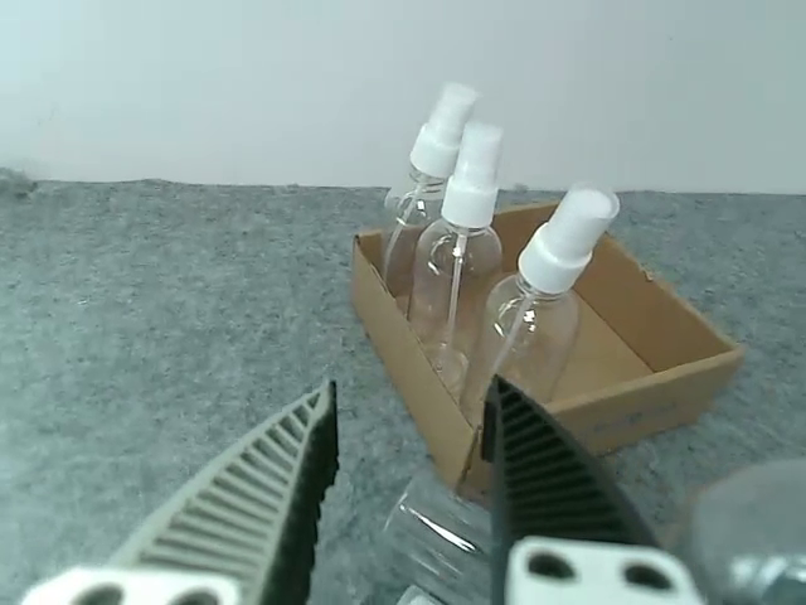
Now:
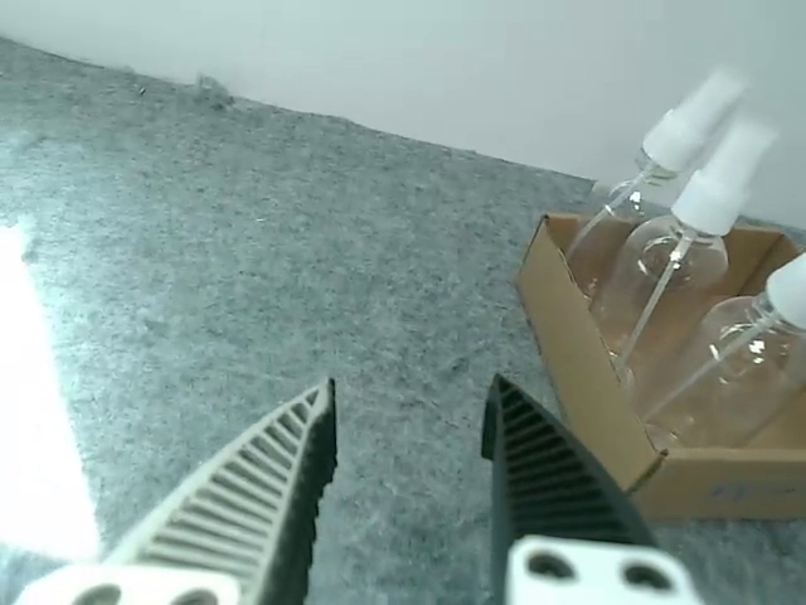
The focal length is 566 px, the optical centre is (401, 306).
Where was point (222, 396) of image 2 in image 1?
[64, 492]
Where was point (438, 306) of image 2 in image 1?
[279, 343]
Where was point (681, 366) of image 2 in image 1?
[481, 346]
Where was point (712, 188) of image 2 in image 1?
[464, 189]
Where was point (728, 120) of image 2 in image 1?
[468, 126]
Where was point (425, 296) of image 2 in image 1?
[264, 337]
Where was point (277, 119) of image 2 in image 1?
[88, 194]
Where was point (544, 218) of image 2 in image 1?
[356, 238]
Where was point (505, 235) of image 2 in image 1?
[335, 258]
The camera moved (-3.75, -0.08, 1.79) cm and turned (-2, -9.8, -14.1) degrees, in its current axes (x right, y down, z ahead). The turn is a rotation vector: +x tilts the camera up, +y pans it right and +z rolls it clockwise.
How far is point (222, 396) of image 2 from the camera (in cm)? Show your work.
In image 1: (64, 492)
Lens distortion: small
Without the rotation = (64, 492) rotated by (2, 9.8, 14.1) degrees = (157, 388)
Parallax in x = 157 - 222 = -65 px
Pixels from centre = 157 - 401 = -244 px
Depth = (focal length * move right - pixels from centre * move ahead) / parallax = (566 * (-3.75) - (-244) * 1.79) / (-65) = (-2122.5 - (-436.76)) / (-65) = -1685.74 / (-65) = 25.9 cm
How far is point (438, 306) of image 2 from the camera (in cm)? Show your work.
In image 1: (279, 343)
Lens distortion: small
Without the rotation = (279, 343) rotated by (2, 9.8, 14.1) degrees = (374, 304)
Parallax in x = 374 - 438 = -64 px
Pixels from centre = 374 - 401 = -27 px
Depth = (focal length * move right - pixels from centre * move ahead) / parallax = (566 * (-3.75) - (-27) * 1.79) / (-64) = (-2122.5 - (-48.33)) / (-64) = -2074.17 / (-64) = 32.4 cm
